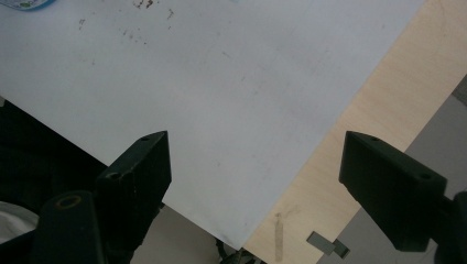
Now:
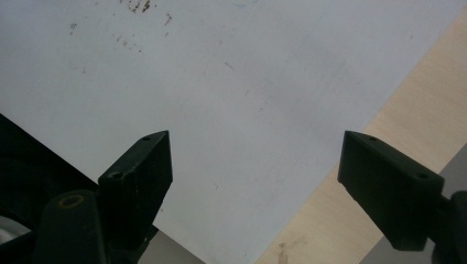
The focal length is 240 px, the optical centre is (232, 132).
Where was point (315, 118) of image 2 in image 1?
[303, 99]
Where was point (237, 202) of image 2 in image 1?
[237, 177]
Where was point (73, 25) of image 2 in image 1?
[81, 21]
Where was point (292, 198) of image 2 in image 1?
[285, 171]
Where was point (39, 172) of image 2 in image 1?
[46, 162]
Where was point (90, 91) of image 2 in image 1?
[100, 81]
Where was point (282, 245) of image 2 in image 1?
[278, 215]
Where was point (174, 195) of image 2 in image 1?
[180, 173]
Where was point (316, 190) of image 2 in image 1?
[306, 164]
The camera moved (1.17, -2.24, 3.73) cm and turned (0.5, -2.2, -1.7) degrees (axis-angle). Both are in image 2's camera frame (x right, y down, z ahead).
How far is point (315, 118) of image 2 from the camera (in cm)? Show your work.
Match in image 1: (303, 99)
Lens distortion: small
With the camera's turn undone = (303, 99) rotated by (-0.5, 2.2, 1.7) degrees = (314, 103)
Shift in y = 103 - 118 = -15 px
Pixels from centre = 103 - 132 = -29 px
Depth = (focal length * move down - pixels from centre * move ahead) / shift = (240 * (-2.24) - (-29) * 3.73) / (-15) = (-537.6 - (-108.17)) / (-15) = -429.43 / (-15) = 28.6 cm
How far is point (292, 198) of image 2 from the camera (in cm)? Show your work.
Match in image 1: (285, 171)
Lens distortion: small
With the camera's turn undone = (285, 171) rotated by (-0.5, 2.2, 1.7) degrees = (294, 175)
Shift in y = 175 - 198 = -23 px
Pixels from centre = 175 - 132 = 43 px
Depth = (focal length * move down - pixels from centre * move ahead) / shift = (240 * (-2.24) - 43 * 3.73) / (-23) = (-537.6 - 160.39) / (-23) = -697.99 / (-23) = 30.3 cm
